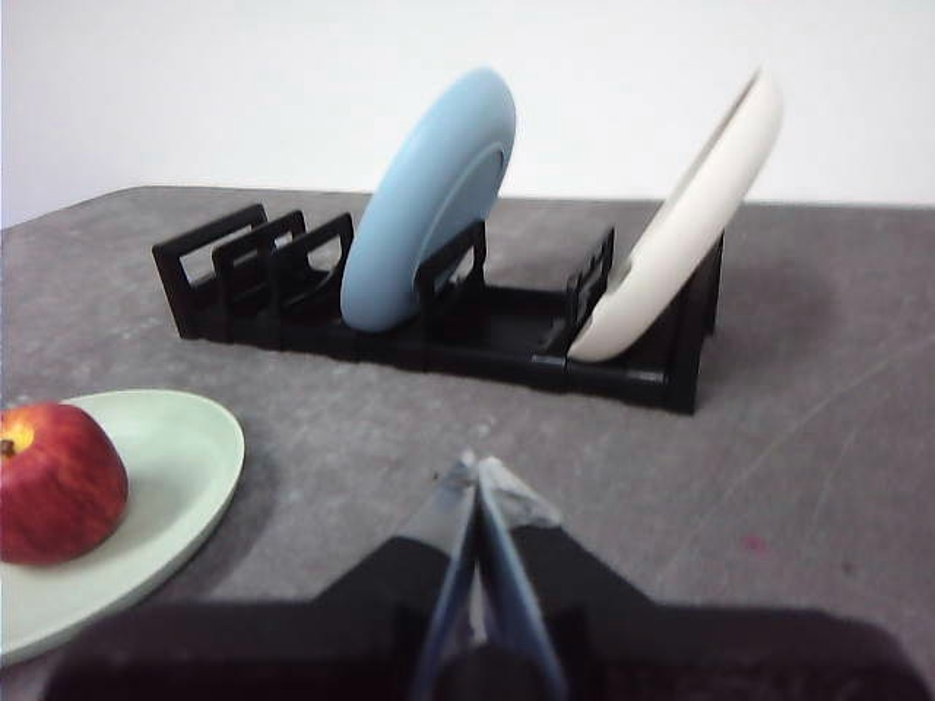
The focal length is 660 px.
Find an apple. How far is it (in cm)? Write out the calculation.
Pixel: (57, 484)
Edge pixels: (64, 403), (64, 561)
Apparent span = 561 - 403 = 158 px
Actual span ~ 7.3 cm
Distance from the camera = focal length * actual span / apparent span = 660 * 7.3 / 158 = 30.5 cm
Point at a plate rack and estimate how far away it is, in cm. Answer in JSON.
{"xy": [482, 329], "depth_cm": 49.7}
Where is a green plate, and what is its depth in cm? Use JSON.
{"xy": [177, 454], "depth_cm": 38.8}
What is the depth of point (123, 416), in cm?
40.7
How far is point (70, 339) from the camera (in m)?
0.548
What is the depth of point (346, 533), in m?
0.325
